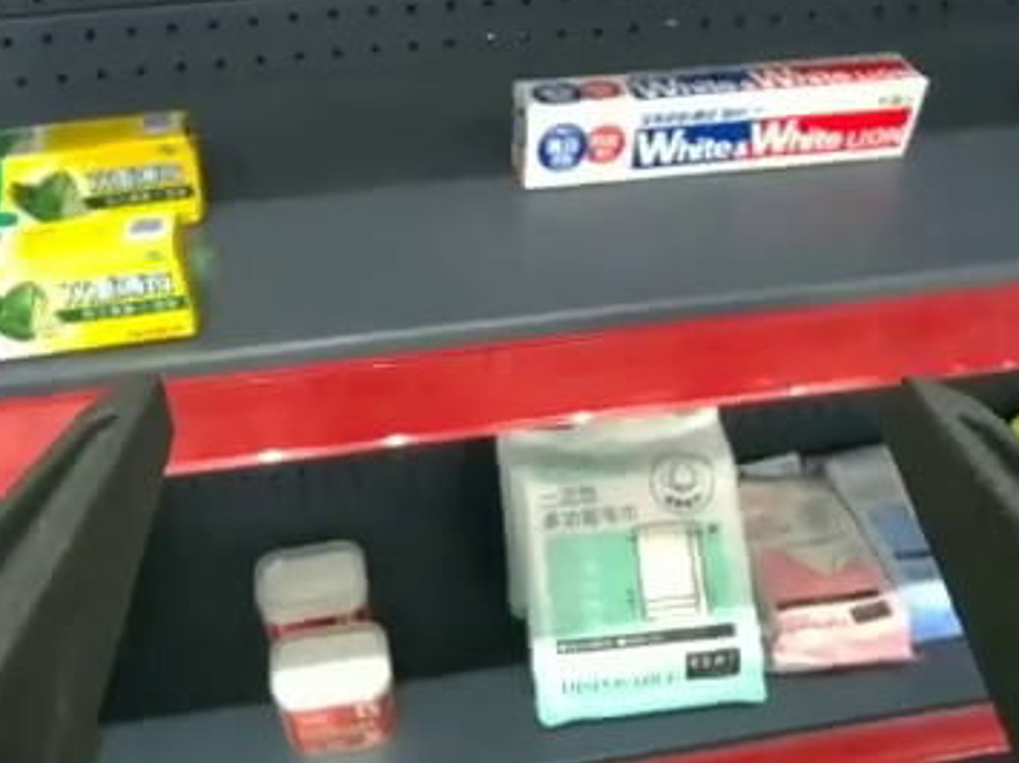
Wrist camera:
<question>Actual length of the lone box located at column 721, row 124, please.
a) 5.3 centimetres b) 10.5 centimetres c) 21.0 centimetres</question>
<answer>c)</answer>
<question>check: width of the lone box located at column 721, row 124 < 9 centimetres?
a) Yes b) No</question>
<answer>a)</answer>
